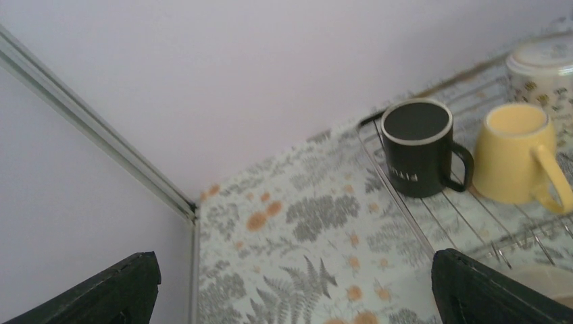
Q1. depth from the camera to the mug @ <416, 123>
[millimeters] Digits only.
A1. 357

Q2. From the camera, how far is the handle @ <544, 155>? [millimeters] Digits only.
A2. 294

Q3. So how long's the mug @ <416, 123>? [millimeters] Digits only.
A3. 129

